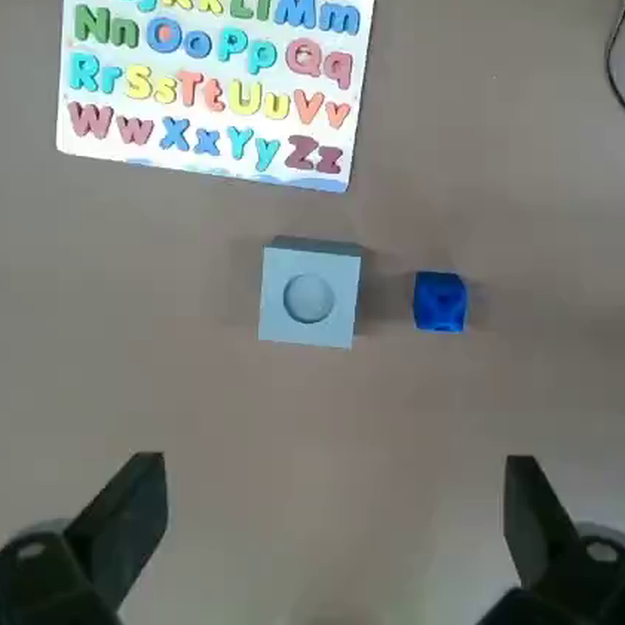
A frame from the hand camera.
Input: Which direction, left or right, do you sweep the larger grey block at <311, 294> to get it closer to the gripper, as the camera sees it?
Output: Right
Input: Would moving the gripper right in the camera's view bring it closer to the larger grey block at <311, 294>?
Output: No
